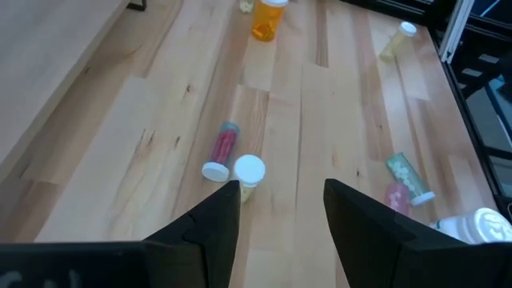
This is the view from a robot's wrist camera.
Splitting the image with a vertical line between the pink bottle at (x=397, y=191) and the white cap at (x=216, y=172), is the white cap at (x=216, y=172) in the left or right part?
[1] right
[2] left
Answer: [2] left
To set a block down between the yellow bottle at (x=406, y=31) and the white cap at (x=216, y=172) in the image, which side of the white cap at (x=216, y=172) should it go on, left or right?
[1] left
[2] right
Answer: [2] right
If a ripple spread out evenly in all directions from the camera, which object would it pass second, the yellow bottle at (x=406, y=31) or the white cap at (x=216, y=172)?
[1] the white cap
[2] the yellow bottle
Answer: [2] the yellow bottle
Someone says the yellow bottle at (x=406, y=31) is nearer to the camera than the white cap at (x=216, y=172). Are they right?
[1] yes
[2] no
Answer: [2] no
